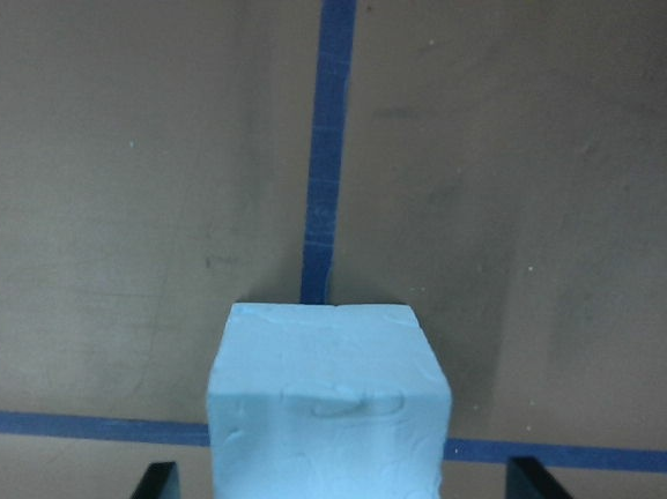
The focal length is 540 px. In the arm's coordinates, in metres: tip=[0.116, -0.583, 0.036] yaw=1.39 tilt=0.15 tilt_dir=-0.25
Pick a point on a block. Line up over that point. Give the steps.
Block: at (325, 427)
Spot straight below the gripper: (339, 470)
Offset right in the picture ≈ -0.004 m
Offset up in the picture ≈ 0.027 m
Picture right, in the arm's axes = (cos(yaw), sin(yaw)) = (cos(1.39), sin(1.39)) = (0.180, 0.984)
Picture up, in the arm's axes = (-sin(yaw), cos(yaw)) = (-0.984, 0.180)
Move = offset right × picture right + offset up × picture up = -0.004 × (0.180, 0.984) + 0.027 × (-0.984, 0.180) = (-0.027, 0.001) m
Goal = tip + move = (0.116, -0.583) + (-0.027, 0.001) = (0.089, -0.582) m
Length of the move = √((-0.027)² + 0.001²) = 0.027 m
Already lined up (within 0.02 m)? 0.027 ≥ 0.02, so no
